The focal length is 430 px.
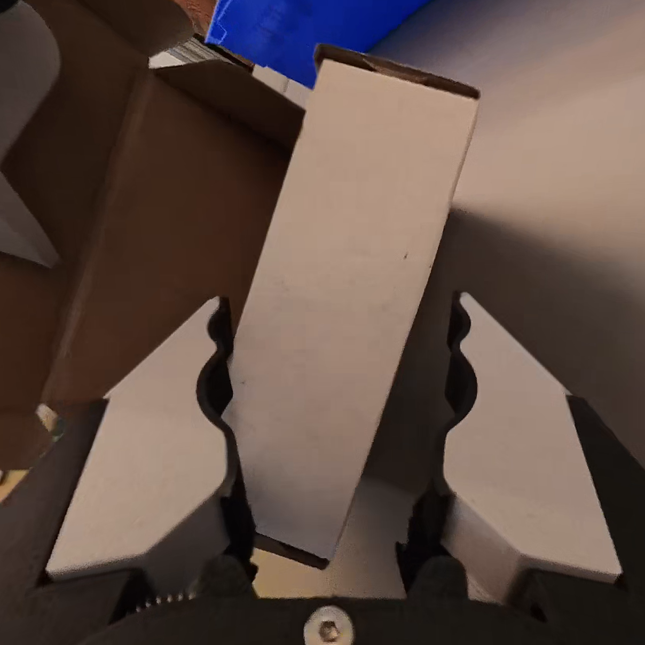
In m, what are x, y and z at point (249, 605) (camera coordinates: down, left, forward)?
(0.035, 0.009, 0.052)

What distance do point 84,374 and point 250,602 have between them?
0.496 feet

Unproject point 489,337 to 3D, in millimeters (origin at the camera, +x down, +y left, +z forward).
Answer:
(4, -42, 106)

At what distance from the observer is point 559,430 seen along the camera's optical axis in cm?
7.9

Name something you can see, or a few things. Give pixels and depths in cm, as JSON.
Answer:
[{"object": "mailer box", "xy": [358, 265], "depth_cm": 12.5}]

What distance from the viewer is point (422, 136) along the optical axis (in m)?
0.125

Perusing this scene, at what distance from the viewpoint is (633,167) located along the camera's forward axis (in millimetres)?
147

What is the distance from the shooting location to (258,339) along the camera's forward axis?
0.128 m

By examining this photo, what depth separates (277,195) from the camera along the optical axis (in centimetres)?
22.3

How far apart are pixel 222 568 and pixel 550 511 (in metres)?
0.050

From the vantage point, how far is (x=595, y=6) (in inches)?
7.04

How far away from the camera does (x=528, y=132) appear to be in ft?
0.623

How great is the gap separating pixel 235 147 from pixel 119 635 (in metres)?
0.196

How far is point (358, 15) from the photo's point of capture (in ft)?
1.022
